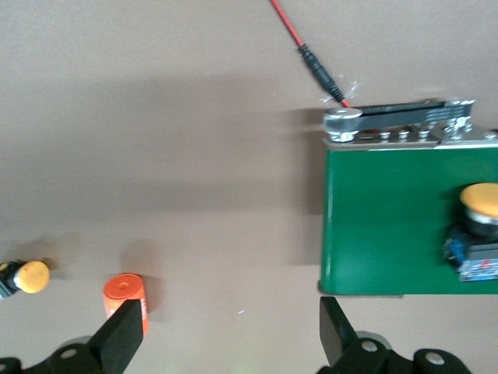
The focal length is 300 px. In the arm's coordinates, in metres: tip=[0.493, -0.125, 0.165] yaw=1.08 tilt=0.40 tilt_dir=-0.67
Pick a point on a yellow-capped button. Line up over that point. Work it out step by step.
Yellow-capped button: pixel (479, 196)
Going straight down, the gripper lands at: (252, 172)
Error right in the picture ≈ 0.179 m
Error up in the picture ≈ 0.017 m, ignoring height (the point only appears below the landing spot because of the viewpoint)
Picture right, in the arm's axes = (cos(yaw), sin(yaw)) = (cos(1.08), sin(1.08)) = (0.471, 0.882)
Picture up, in the arm's axes = (-sin(yaw), cos(yaw)) = (-0.882, 0.471)
Move = error right × picture right + error up × picture up = 0.179 × (0.471, 0.882) + 0.017 × (-0.882, 0.471) = (0.069, 0.166) m
New position = tip + move = (0.493, -0.125) + (0.069, 0.166) = (0.562, 0.041) m
Distance to move = √(0.069² + 0.166²) = 0.180 m
Already lined up (within 0.02 m)? 0.180 ≥ 0.02, so no
